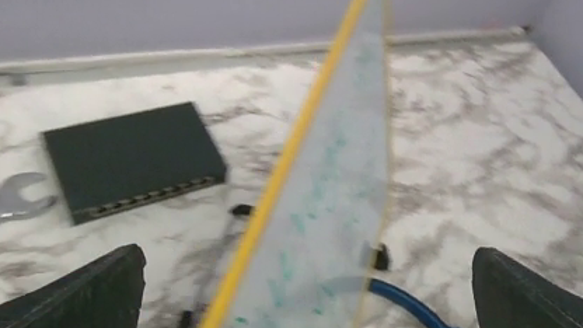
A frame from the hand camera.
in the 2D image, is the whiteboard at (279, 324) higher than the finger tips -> no
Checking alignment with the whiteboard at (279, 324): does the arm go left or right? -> left
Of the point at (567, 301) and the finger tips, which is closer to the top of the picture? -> the finger tips
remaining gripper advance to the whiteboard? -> ~5.5 cm
